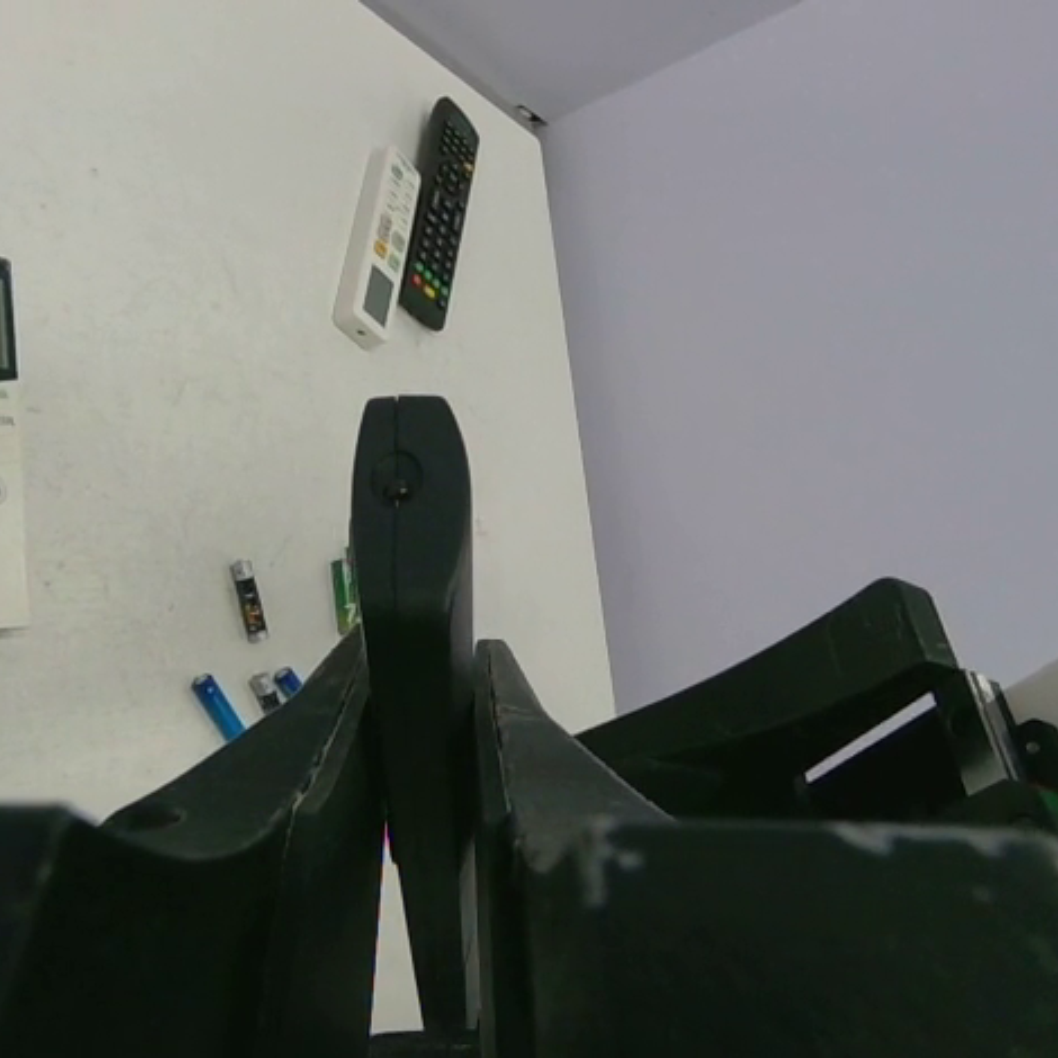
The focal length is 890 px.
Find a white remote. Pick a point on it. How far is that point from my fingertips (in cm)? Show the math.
Where the fingertips would meet: pixel (431, 652), depth ≈ 14.9 cm
White remote: pixel (372, 271), depth ≈ 56.6 cm
Ahead = object depth - fingertip depth = 56.6 - 14.9 = 41.7 cm
Right of the fingertips ≈ -5.2 cm
Down from the fingertips ≈ -19.5 cm
Distance = √(ahead² + right² + down²) = √(41.7² + (-5.2)² + (-19.5)²) = 46.3 cm
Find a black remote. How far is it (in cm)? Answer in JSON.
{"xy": [449, 147], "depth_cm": 65.6}
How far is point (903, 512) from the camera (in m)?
0.687
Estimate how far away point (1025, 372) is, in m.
0.642
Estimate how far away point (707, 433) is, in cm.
77.7
